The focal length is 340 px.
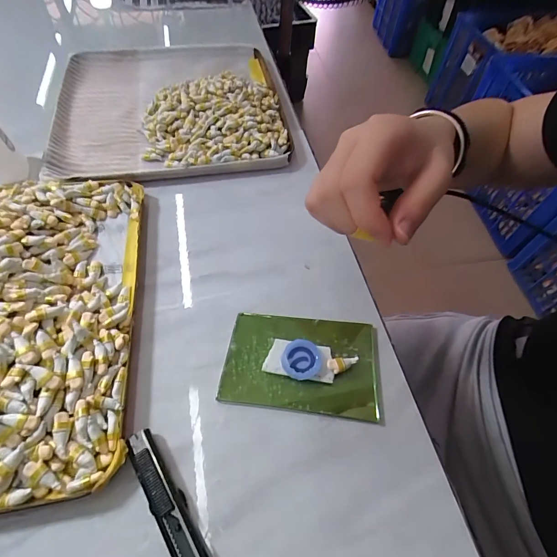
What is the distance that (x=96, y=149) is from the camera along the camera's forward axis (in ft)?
1.138

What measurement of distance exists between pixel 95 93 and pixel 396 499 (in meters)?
0.487

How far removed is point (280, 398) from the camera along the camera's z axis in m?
0.223

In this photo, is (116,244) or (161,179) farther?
(161,179)

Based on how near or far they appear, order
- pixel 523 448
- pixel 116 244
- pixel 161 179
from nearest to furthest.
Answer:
pixel 116 244, pixel 161 179, pixel 523 448

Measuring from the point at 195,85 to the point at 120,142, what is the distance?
0.102 metres

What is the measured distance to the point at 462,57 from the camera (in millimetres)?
1462

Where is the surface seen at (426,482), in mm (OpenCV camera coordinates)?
(88, 122, 204)

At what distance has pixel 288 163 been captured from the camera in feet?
1.134

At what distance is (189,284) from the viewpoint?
270mm

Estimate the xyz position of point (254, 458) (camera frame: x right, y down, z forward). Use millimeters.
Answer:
(-14, 109, 207)

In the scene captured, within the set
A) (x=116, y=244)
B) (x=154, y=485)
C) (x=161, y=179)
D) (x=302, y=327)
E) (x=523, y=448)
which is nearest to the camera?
(x=154, y=485)

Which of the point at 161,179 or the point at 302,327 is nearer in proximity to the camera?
the point at 302,327

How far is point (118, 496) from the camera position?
0.193 m

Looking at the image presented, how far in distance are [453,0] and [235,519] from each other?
217.9 centimetres

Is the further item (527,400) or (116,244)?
(527,400)

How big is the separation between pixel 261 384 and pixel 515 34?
1.897 m

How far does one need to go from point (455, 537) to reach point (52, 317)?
0.901ft

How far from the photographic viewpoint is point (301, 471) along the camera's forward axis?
0.205 m

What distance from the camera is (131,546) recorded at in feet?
0.601

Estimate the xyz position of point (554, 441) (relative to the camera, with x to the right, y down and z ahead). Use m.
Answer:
(0.309, 0.182, 0.383)

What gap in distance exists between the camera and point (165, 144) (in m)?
0.346

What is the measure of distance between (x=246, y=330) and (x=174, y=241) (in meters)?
0.106
